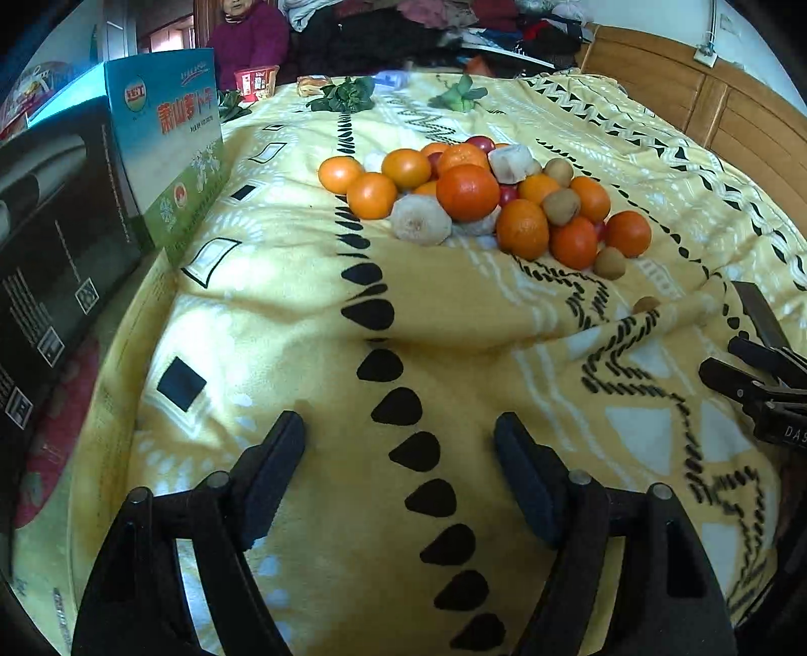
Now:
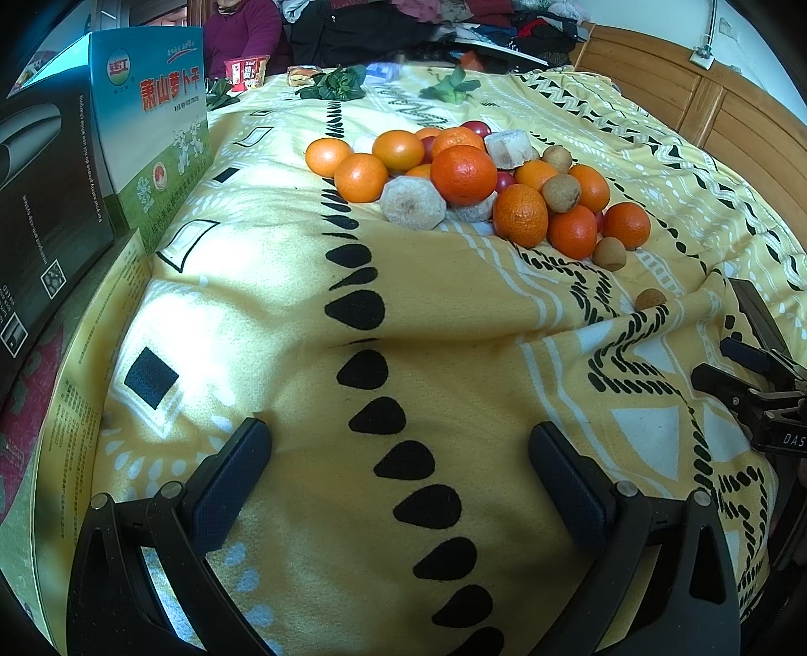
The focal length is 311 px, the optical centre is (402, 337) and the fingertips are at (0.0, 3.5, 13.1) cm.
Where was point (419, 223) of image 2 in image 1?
[426, 239]
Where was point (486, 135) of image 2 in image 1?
[490, 151]
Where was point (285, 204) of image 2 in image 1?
[301, 224]
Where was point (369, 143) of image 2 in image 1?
[379, 161]
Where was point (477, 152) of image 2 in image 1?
[480, 171]
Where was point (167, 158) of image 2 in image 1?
[186, 178]
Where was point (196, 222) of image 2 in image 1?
[218, 240]
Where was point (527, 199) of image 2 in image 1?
[528, 214]
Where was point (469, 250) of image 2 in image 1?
[471, 266]
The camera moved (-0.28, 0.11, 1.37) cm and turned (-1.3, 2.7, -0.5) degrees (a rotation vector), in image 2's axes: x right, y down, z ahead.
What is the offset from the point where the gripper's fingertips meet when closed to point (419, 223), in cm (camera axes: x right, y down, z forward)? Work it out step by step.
Match in image 1: (426, 239)
Lens distortion: small
Corrected for the turn = (426, 239) rotated by (1.3, -2.7, 0.5) degrees = (412, 232)
Parallax in y = 232 - 223 = 9 px, too small to triangulate
Estimated depth ≈ 17.6 cm
Right of the camera ≈ 1.0 cm
Down from the camera ≈ -6.8 cm
From the fingertips = (right, down, depth) - fingertips = (1.0, -6.8, 17.6) - (0.0, 3.5, 13.1) = (1.0, -10.3, 4.5) cm
Between the fingers? no
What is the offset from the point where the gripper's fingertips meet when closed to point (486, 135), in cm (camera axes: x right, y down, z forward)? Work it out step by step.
Match in image 1: (490, 151)
Lens distortion: too large to triangulate
Estimated depth ≈ 20.2 cm
Right of the camera ≈ 6.6 cm
Down from the camera ≈ -15.9 cm
From the fingertips = (right, down, depth) - fingertips = (6.6, -15.9, 20.2) - (0.0, 3.5, 13.1) = (6.6, -19.4, 7.1) cm
Between the fingers? no
